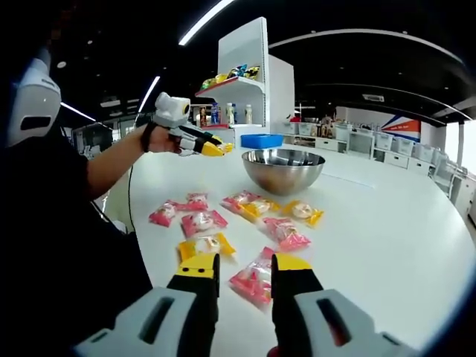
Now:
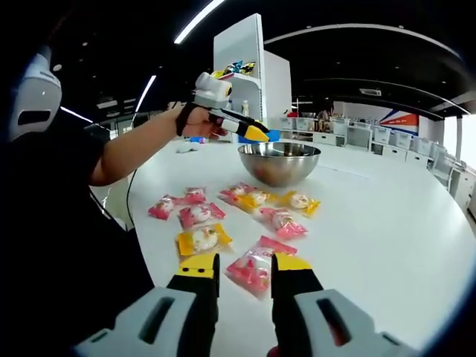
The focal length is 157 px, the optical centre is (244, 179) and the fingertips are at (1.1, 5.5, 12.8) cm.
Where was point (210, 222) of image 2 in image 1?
[213, 231]
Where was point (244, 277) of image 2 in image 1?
[247, 288]
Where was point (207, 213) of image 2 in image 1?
[209, 222]
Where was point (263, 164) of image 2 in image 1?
[267, 172]
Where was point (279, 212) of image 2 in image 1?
[282, 222]
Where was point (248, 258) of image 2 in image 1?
[252, 270]
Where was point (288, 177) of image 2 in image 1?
[291, 186]
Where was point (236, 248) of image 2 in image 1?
[239, 259]
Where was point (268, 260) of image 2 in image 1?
[270, 271]
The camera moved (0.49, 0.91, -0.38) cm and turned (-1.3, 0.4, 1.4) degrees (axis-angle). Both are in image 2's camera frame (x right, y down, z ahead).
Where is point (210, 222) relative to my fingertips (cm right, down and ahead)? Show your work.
Match in image 1: (213, 231)
Lens distortion: small
Corrected for the turn = (213, 231) rotated by (1.3, -0.4, -1.4) degrees = (213, 228)
Disparity in y = 228 - 222 = 6 px, too small to triangulate
Estimated depth ≈ 24.9 cm
Right of the camera ≈ -5.6 cm
Down from the camera ≈ 7.2 cm
Offset = (right, down, depth) - fingertips = (-5.6, 7.2, 24.9) - (1.1, 5.5, 12.8) = (-6.7, 1.7, 12.1) cm
If I closed now, would that point be between the fingertips? no
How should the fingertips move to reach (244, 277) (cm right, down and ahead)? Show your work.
Match in image 1: (247, 288)
Lens distortion: too large to triangulate
Estimated depth ≈ 14.1 cm
Right of the camera ≈ 0.0 cm
Down from the camera ≈ 10.2 cm
Offset = (right, down, depth) - fingertips = (0.0, 10.2, 14.1) - (1.1, 5.5, 12.8) = (-1.1, 4.7, 1.3) cm
If I closed now, would that point be between the fingertips? no
